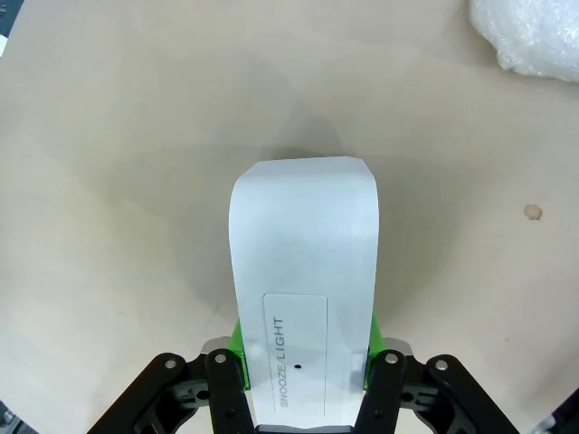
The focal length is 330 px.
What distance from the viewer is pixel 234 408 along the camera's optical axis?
0.08 meters

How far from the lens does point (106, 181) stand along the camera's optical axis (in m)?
0.17

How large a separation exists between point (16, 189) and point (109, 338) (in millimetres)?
131

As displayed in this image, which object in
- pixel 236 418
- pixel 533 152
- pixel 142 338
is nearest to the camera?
pixel 236 418

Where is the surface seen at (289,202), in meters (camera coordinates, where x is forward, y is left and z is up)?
(0.089, 0.000, 0.006)

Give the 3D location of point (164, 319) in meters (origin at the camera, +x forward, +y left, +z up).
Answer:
(0.200, 0.083, -0.063)

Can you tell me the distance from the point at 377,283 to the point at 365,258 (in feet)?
0.32

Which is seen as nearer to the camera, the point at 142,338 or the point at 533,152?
the point at 533,152

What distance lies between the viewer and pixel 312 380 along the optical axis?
0.11m

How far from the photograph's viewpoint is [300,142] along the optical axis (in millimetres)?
157

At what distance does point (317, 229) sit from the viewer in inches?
3.50

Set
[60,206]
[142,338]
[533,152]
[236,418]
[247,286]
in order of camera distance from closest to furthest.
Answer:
1. [236,418]
2. [247,286]
3. [533,152]
4. [60,206]
5. [142,338]

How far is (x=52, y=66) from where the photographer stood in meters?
0.15

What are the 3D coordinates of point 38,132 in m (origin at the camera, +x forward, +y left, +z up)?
(0.160, 0.161, 0.059)

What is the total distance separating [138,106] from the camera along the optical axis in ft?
0.51

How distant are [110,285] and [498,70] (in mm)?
267

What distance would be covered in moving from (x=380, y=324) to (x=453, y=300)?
1.92 inches

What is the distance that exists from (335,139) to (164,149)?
88 millimetres

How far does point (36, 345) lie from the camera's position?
22.9cm

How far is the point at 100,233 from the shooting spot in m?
0.18

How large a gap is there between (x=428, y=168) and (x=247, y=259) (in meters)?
0.11

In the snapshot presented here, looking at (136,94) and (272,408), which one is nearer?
(272,408)

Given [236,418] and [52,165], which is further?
[52,165]
